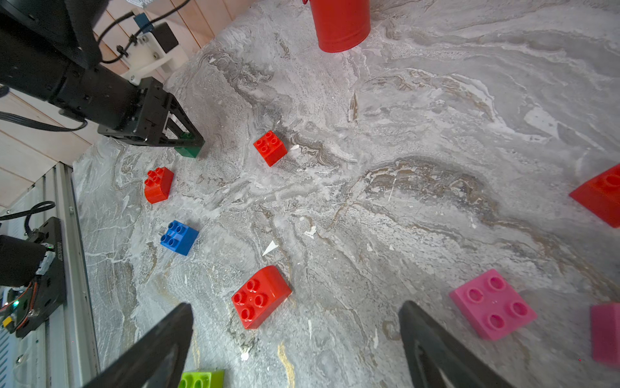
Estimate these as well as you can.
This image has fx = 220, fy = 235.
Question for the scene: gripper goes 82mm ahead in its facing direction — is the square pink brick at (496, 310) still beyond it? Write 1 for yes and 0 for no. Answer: 0
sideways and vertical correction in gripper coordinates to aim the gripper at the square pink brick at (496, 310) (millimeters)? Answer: Move 134mm right and 45mm down.
